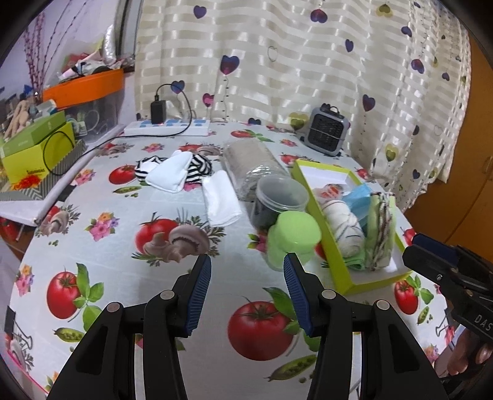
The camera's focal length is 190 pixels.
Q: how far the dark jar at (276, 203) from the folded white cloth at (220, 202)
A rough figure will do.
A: 8 centimetres.
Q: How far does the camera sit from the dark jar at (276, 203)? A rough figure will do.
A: 22 centimetres.
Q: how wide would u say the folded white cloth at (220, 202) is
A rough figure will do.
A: 5 centimetres.
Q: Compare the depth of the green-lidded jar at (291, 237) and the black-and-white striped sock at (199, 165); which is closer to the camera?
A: The green-lidded jar.
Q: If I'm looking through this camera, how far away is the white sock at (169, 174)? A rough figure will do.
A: 28 centimetres.
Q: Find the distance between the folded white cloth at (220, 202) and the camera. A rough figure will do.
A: 27 centimetres.
